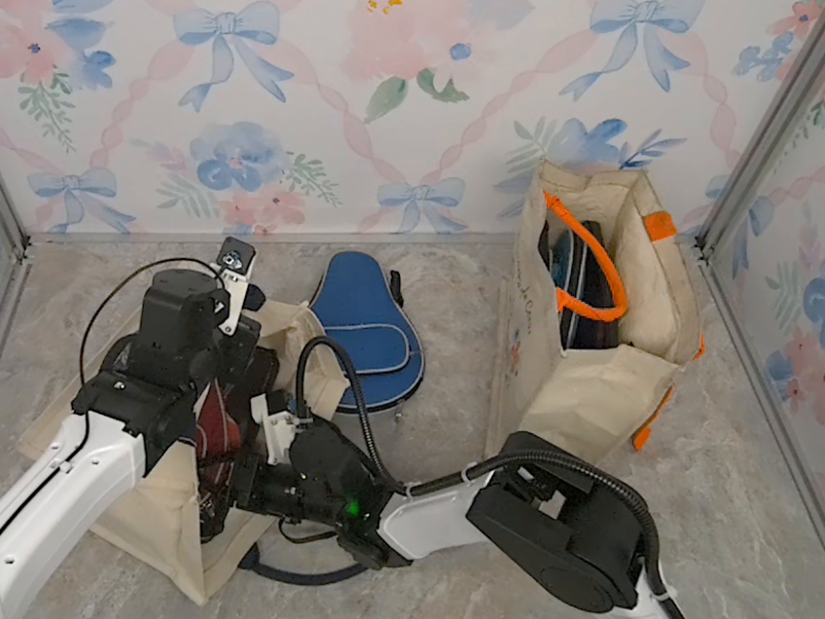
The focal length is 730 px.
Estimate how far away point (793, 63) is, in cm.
100.8
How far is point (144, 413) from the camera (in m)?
0.581
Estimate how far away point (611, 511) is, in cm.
57.3
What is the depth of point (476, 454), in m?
0.983
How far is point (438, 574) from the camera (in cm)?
88.1
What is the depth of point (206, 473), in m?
0.898
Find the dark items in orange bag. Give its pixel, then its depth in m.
(577, 272), 0.932 m
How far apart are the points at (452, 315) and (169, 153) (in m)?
0.511
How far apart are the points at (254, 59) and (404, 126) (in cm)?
24.3
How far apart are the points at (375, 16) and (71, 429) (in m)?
0.689
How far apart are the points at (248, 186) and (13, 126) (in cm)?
36.5
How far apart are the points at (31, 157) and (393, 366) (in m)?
0.651
